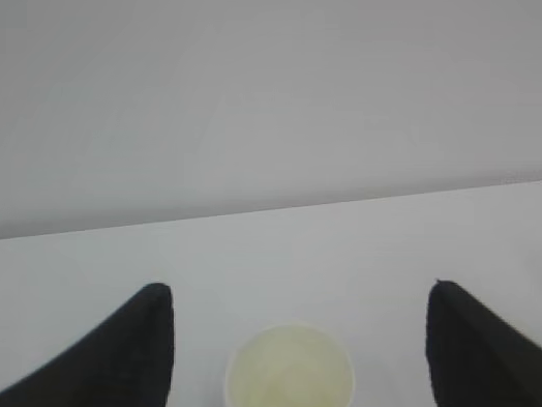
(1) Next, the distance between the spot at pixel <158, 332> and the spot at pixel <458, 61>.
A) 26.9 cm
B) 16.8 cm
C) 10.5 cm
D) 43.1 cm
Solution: D
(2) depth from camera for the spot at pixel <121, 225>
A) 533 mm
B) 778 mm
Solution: A
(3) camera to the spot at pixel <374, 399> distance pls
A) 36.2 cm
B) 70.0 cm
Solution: A
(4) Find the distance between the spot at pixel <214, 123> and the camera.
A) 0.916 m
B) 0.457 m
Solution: B
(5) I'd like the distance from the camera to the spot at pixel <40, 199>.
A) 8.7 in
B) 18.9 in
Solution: B
